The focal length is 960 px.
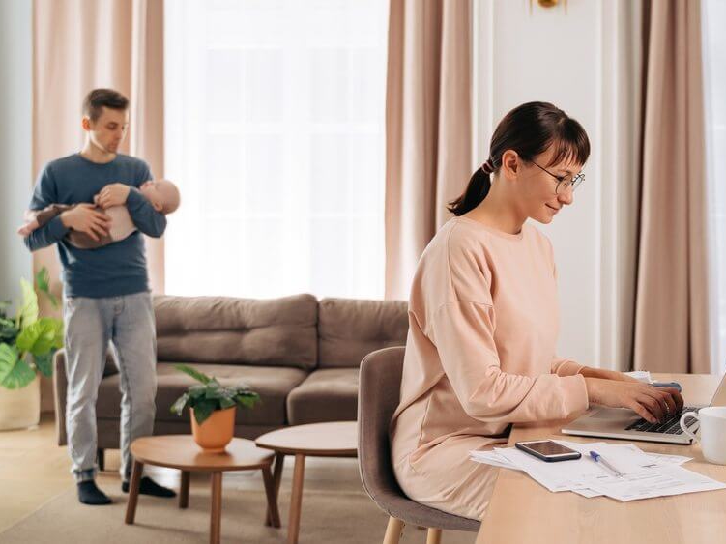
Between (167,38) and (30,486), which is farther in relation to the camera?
(167,38)

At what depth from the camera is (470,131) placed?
183 inches

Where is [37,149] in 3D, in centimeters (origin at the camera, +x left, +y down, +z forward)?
(169, -64, 507)

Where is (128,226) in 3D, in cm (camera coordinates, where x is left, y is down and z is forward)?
(86, -17, 357)

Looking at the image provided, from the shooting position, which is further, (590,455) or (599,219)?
(599,219)

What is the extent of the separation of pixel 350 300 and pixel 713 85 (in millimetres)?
1990

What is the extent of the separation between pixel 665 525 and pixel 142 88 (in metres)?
4.27

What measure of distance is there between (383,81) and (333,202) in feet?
2.18

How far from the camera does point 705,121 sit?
14.3 ft

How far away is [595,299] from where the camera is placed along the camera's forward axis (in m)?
4.50

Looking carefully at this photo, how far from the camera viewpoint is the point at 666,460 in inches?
54.7

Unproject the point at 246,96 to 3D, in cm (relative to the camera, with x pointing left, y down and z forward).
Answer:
(60, -91, 497)

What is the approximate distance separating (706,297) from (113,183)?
265 centimetres

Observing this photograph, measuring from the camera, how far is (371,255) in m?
4.92

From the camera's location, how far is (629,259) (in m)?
4.52

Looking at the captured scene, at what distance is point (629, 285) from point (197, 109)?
2360mm

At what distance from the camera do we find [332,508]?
3455 millimetres

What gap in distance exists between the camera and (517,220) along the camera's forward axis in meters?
1.88

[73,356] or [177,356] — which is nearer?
[73,356]

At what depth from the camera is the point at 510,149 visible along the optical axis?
1.80 meters

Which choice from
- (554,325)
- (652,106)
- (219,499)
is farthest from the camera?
(652,106)

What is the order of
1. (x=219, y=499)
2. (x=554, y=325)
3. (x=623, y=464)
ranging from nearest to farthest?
(x=623, y=464) → (x=554, y=325) → (x=219, y=499)

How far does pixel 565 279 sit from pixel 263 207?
1.59 meters
